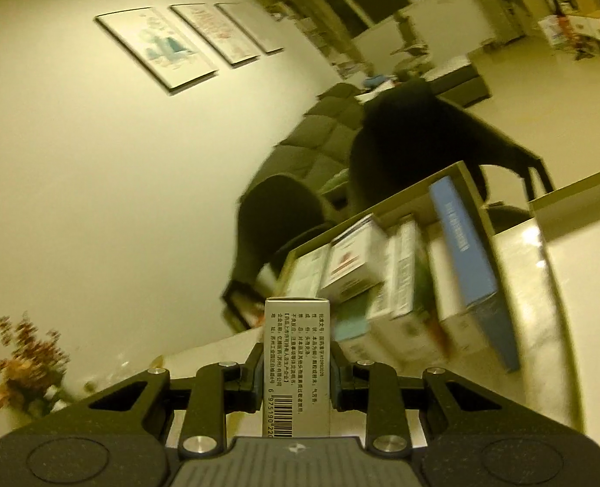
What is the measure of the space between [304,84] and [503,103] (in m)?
1.791

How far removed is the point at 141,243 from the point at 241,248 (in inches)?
15.86

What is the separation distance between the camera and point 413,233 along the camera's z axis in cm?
32.3

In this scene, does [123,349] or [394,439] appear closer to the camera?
[394,439]

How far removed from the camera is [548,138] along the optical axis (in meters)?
1.509

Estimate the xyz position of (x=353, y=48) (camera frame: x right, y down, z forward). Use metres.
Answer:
(0.719, -2.649, 3.761)

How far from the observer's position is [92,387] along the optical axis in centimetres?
70.8

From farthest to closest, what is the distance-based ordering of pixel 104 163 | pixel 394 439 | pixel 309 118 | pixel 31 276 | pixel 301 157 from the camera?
pixel 309 118 → pixel 301 157 → pixel 104 163 → pixel 31 276 → pixel 394 439

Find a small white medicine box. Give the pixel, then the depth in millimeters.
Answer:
(297, 363), 108 millimeters

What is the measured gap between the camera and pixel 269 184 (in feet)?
3.867

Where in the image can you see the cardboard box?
(492, 262)

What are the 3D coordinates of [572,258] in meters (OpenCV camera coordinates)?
(0.274, 0.007, 0.241)

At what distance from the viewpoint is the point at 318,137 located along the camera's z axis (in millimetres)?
1969

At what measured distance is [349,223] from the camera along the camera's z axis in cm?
38.0

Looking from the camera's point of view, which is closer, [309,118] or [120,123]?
[120,123]

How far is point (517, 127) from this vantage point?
5.989 feet

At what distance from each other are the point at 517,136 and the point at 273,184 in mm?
1762

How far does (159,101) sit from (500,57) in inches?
149.72

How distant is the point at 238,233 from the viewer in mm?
1275
